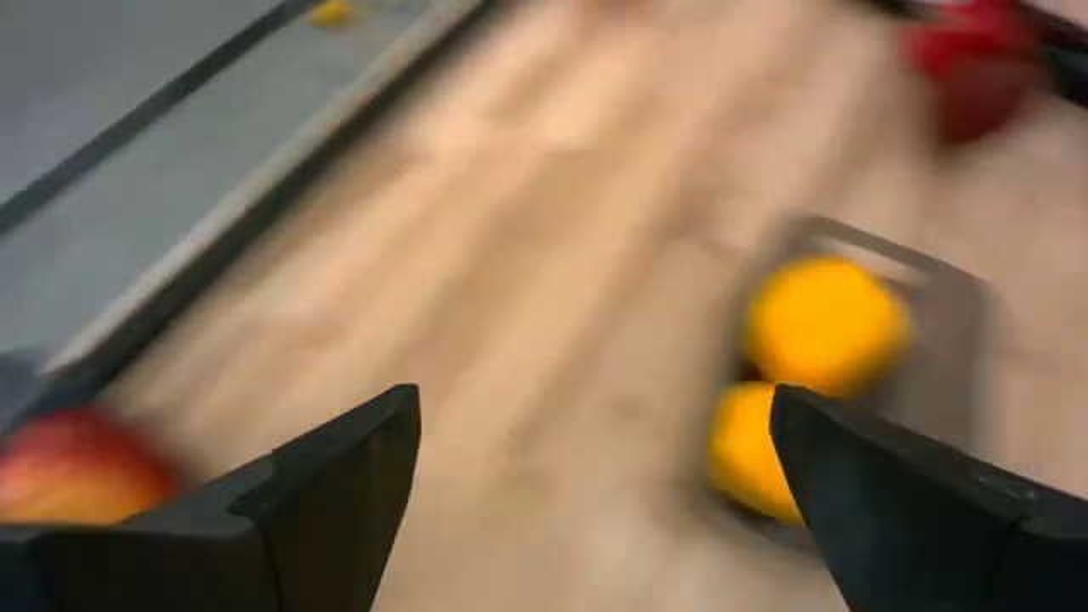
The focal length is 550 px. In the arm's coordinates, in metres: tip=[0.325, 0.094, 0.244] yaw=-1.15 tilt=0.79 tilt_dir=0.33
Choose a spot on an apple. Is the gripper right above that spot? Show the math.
Apple: pixel (70, 473)
Going straight down, the gripper lands at: (533, 517)
Offset right in the picture ~ -0.226 m
Offset up in the picture ~ 0.012 m
Picture right, in the arm's axes = (cos(yaw), sin(yaw)) = (cos(-1.15), sin(-1.15)) = (0.408, -0.913)
Picture up, in the arm's axes = (-sin(yaw), cos(yaw)) = (0.913, 0.408)
Move = offset right * picture right + offset up * picture up = -0.226 * (0.408, -0.913) + 0.012 * (0.913, 0.408) = (-0.081, 0.211) m
New position = tip + move = (0.325, 0.094) + (-0.081, 0.211) = (0.244, 0.305) m
Distance to move = sqrt((-0.081)**2 + 0.211**2) = 0.226 m
Lined up (within 0.02 m)? 0.226 >= 0.02, so no
